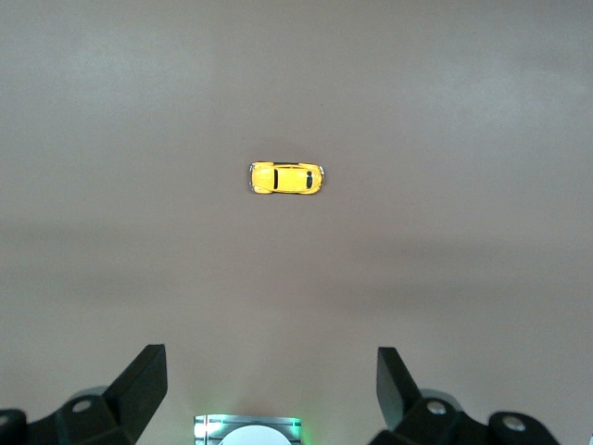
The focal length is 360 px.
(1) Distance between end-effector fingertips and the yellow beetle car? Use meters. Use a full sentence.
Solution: The Euclidean distance from the gripper fingertips to the yellow beetle car is 0.394 meters.
